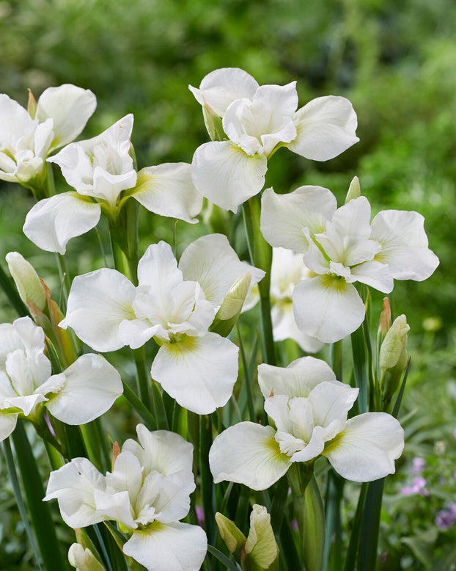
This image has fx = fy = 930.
the ruffled white petal near (198,371) width, estimated - 4 cm
breadth of the white iris flower near (167,316) - 8 cm
shallower of the narrow green leaf near (206,476) and the ruffled white petal near (198,371) - the ruffled white petal
the iris blossom cluster near (306,430) maximum length - 8 cm
